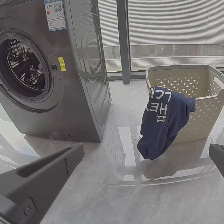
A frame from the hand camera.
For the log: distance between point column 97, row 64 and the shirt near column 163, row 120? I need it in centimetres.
44.0
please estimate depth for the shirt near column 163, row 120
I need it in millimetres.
470
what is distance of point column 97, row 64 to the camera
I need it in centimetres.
68.7
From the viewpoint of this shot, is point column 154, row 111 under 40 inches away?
Yes
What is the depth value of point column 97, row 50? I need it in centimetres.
67.6
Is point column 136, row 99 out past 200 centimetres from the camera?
No
